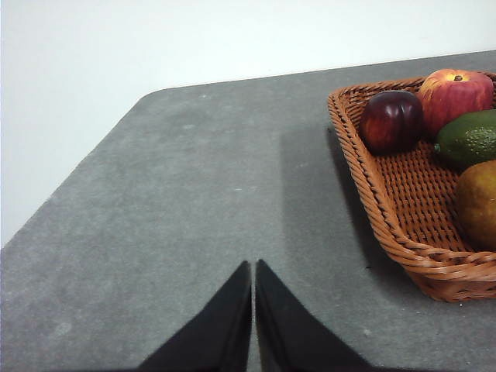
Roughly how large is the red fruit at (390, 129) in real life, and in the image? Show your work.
Physical span ≈ 6.1 cm
Opposite edges: (389, 90), (392, 152)
Span in pixels = √((392 − 389)² + (152 − 90)²) = 62 px
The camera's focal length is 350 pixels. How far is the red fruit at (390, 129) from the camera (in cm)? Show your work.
Distance = focal length × physical span / span in pixels = 350 × 6.1 / 62 = 34.4 cm
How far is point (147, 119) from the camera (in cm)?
60.2
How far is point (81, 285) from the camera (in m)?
0.288
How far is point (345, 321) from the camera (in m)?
0.231
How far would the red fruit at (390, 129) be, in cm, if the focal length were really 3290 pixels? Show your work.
Distance = focal length × physical span / span in pixels = 3290 × 6.1 / 62 = 323.7 cm
